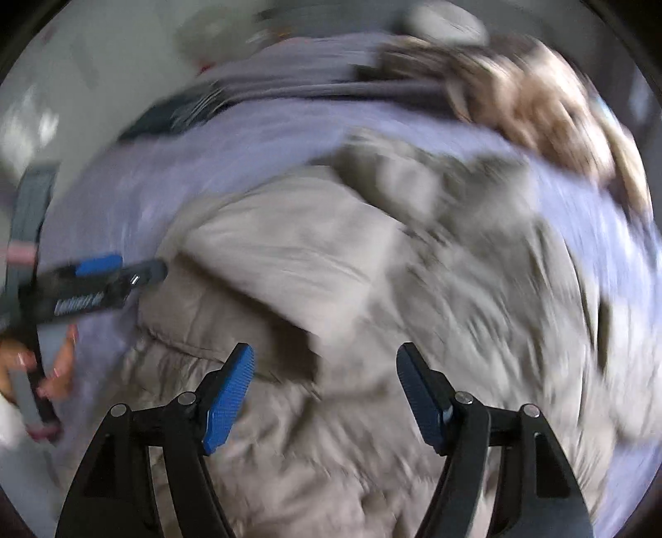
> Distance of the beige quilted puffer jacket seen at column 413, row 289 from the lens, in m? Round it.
It's 0.21 m away.
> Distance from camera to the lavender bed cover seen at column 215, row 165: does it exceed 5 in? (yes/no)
Yes
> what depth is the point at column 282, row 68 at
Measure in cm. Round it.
Close to 59 cm.
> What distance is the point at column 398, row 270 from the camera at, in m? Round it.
About 0.22 m.
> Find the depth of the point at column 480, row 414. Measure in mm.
Maybe 61 mm.
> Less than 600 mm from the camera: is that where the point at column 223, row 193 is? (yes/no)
Yes
